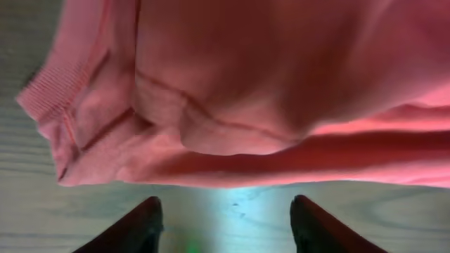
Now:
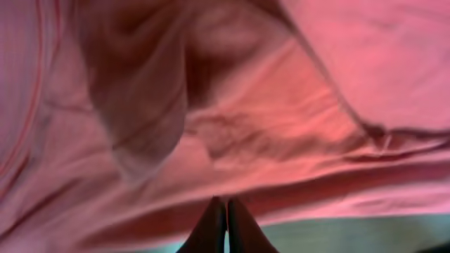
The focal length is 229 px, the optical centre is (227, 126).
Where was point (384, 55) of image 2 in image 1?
out of view
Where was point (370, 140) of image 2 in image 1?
out of view
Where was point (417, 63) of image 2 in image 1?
out of view
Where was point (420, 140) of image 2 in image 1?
out of view
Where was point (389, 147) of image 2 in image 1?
out of view
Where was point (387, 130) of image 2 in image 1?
out of view
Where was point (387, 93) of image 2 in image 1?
out of view
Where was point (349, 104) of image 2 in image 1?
out of view
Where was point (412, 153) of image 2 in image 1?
out of view
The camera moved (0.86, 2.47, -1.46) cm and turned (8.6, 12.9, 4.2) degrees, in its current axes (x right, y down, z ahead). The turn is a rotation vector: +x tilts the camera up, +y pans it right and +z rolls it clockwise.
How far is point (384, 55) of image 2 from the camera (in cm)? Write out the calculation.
In image 1: out of view, so can't triangulate
Estimated depth ≈ 16.5 cm
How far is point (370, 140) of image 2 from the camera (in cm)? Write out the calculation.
In image 1: out of view, so can't triangulate
Estimated depth ≈ 20.2 cm
